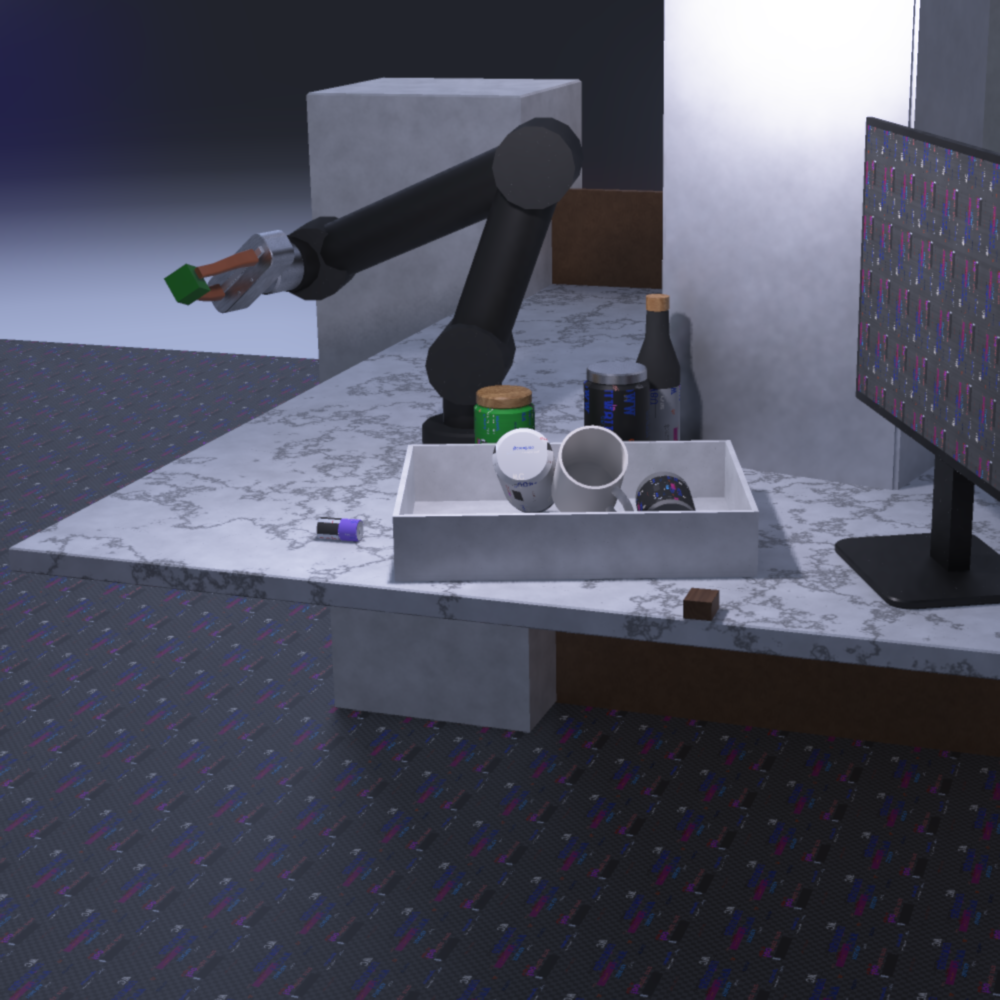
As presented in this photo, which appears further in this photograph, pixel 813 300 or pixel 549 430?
pixel 549 430

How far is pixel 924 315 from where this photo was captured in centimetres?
207.5

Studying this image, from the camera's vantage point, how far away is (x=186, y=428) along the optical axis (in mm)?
6377

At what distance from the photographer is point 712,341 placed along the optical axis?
2.50 m

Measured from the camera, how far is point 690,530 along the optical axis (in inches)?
82.26

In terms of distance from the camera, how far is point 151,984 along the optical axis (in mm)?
3023

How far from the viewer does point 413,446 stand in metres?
2.37

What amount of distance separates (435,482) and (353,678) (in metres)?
1.72

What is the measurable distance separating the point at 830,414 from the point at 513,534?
54.8 centimetres

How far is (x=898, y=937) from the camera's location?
3121 millimetres

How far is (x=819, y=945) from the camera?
310.1 centimetres

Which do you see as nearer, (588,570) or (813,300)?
(588,570)

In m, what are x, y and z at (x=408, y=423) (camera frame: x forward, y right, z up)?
(2.777, -0.133, 0.111)

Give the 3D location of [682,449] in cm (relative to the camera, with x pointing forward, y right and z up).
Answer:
(236.7, 22.6, 6.3)

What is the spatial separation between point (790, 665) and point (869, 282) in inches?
68.54

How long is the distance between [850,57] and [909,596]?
2.289 feet

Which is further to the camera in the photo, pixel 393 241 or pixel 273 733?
pixel 273 733
